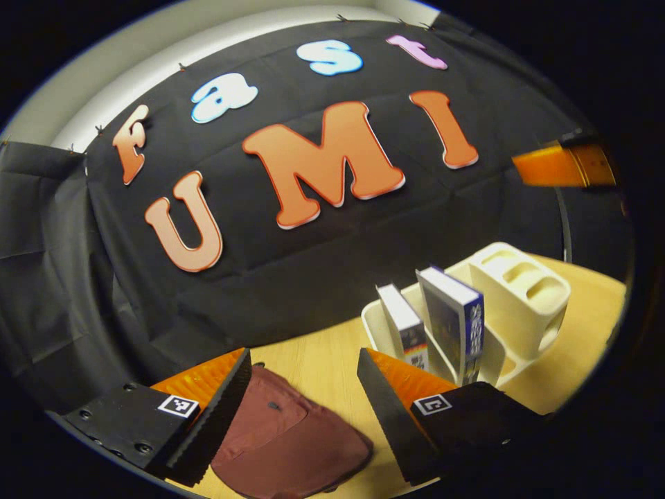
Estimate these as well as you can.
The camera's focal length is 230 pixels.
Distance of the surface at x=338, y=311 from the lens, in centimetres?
60.0 cm
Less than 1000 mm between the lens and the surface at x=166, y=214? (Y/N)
Y
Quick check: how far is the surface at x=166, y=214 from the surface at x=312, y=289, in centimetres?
46.9 cm
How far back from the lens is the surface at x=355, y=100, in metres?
0.441 m
